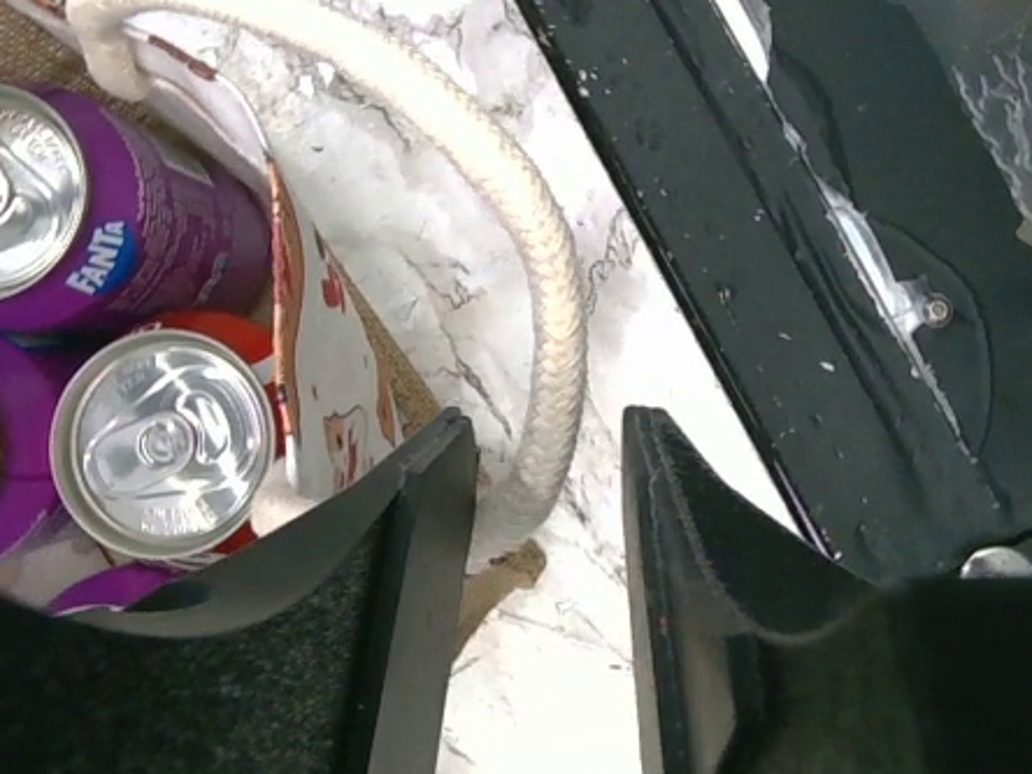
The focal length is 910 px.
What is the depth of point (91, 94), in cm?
25.4
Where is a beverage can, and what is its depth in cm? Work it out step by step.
Location: (29, 210)
Edge pixels: (70, 91), (70, 331)
Span in the image = 331 - 91 = 240 px
Real span ≈ 6.1 cm
Distance = focal length × real span / span in the image = 910 × 6.1 / 240 = 23.1 cm
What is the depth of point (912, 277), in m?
0.331
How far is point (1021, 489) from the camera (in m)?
0.325
